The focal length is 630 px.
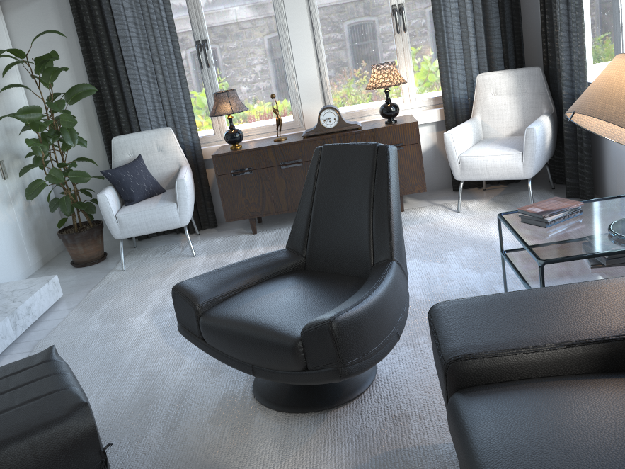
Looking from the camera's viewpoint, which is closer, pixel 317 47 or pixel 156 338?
pixel 156 338

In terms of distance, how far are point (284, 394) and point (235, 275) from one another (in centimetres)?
50

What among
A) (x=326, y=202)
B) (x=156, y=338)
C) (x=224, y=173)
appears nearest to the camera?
(x=326, y=202)

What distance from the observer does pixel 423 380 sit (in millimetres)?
2275

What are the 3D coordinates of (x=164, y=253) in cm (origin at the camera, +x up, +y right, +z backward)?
(-13, -102, -432)

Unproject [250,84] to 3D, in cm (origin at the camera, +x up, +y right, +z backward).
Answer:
(110, -45, -457)

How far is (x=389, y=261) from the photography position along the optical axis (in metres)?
2.28

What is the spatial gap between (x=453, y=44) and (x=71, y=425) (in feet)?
11.5

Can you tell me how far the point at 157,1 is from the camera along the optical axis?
4288mm

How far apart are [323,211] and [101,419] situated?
3.81 ft

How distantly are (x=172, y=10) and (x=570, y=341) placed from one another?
378 centimetres

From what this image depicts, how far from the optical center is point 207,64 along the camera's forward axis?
4457 mm

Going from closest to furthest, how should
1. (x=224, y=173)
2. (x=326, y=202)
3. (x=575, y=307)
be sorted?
(x=575, y=307) < (x=326, y=202) < (x=224, y=173)

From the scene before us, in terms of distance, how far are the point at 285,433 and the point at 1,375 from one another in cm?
94

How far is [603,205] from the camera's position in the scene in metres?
2.52

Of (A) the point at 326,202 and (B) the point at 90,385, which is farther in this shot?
(B) the point at 90,385

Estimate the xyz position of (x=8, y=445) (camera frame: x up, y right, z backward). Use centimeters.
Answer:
(-56, -81, -168)

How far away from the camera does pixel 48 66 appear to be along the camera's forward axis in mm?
4043

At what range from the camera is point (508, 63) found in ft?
14.0

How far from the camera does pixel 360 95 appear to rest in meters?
4.56

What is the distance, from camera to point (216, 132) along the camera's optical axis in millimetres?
4660

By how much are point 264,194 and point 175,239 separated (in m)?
0.83

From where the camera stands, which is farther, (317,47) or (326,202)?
(317,47)
